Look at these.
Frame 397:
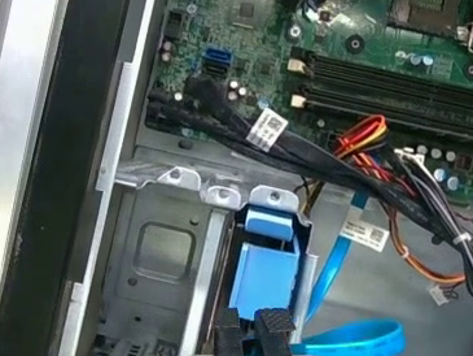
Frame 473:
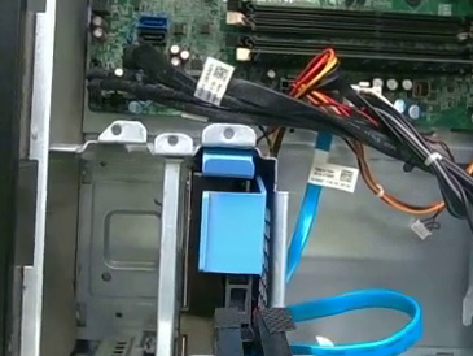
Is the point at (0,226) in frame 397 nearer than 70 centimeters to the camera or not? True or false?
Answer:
True
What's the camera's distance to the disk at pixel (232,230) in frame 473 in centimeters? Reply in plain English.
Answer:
The camera depth at the disk at pixel (232,230) in frame 473 is 17.0 centimeters.
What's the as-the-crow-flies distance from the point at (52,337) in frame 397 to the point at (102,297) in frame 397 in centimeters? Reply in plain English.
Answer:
The segment joining the point at (52,337) in frame 397 and the point at (102,297) in frame 397 has a length of 17.4 centimeters.
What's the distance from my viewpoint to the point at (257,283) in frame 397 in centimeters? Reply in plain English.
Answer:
The point at (257,283) in frame 397 has a depth from the camera of 18.8 centimeters.
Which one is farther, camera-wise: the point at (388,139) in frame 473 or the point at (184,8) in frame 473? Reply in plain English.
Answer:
Comparing the point at (184,8) in frame 473 and the point at (388,139) in frame 473, the more distant object is the point at (184,8) in frame 473.
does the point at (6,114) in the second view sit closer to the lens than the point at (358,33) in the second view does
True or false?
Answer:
True
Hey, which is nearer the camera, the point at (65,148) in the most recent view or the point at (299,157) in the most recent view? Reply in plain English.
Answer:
Depth-wise, of the point at (65,148) in the most recent view and the point at (299,157) in the most recent view, the nearer is the point at (65,148) in the most recent view.
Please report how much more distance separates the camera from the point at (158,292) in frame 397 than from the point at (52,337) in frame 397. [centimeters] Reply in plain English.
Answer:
Along the optical axis, the point at (158,292) in frame 397 lies beyond the point at (52,337) in frame 397 by 17.1 centimeters.
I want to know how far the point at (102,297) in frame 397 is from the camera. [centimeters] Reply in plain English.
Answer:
Looking through the camera, the point at (102,297) in frame 397 is about 34.3 centimeters away.
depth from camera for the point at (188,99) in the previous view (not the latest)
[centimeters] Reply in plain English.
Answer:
From where the picture was taken, the point at (188,99) in the previous view (not the latest) is about 31.2 centimeters away.
